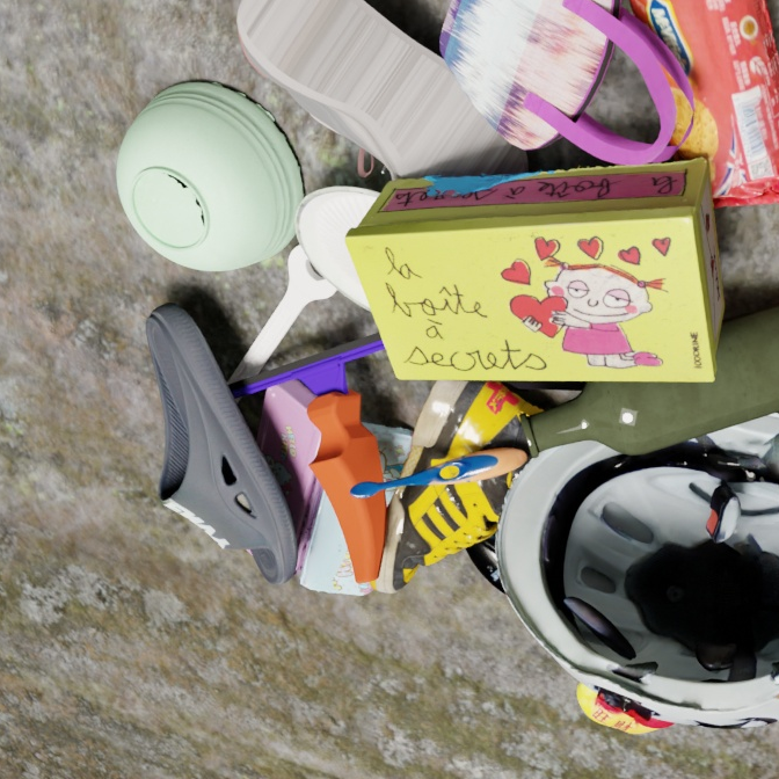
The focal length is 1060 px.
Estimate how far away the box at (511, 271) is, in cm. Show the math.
Edges: (362, 290), (719, 266)
True span parallel to the image plane ~ 22.8 cm
Apparent span = sqrt((719 - 362)**2 + (290 - 266)**2) = 358 px
Depth = focal length * true span / apparent span = 1060 * 22.8 / 358 = 67.5 cm
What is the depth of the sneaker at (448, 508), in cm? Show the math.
Edges: (471, 381), (395, 592)
True span parallel to the image plane ~ 18.6 cm
Apparent span = sqrt((471 - 395)**2 + (592 - 381)**2) = 224 px
Depth = focal length * true span / apparent span = 1060 * 18.6 / 224 = 88.0 cm
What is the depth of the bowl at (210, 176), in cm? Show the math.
Edges: (210, 80), (210, 272)
True span parallel to the image plane ~ 14.7 cm
Apparent span = 272 - 80 = 192 px
Depth = focal length * true span / apparent span = 1060 * 14.7 / 192 = 81.2 cm
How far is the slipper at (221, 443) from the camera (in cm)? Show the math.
Edges: (150, 315), (285, 582)
True span parallel to the image plane ~ 25.5 cm
Apparent span = sqrt((285 - 150)**2 + (582 - 315)**2) = 299 px
Depth = focal length * true span / apparent span = 1060 * 25.5 / 299 = 90.4 cm
